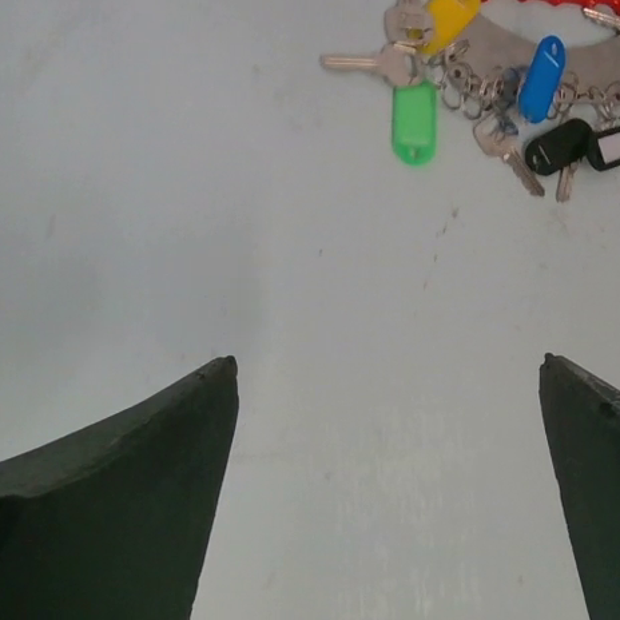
Q1. Keeping the gripper fixed, which way in the image must the yellow key be moved to line up with it: left or right?
[a] left
[b] right
A1. a

Q2. To head to the green tag, should the yellow key move down or up in the image?
[a] up
[b] down
A2. b

Q3. Will the fingertips go beyond the green tag if the gripper is pushed forward 29 cm?
[a] Yes
[b] No
A3. a

Q4. The gripper should line up with the green tag; which way should it move sideways?
[a] left
[b] right
A4. b

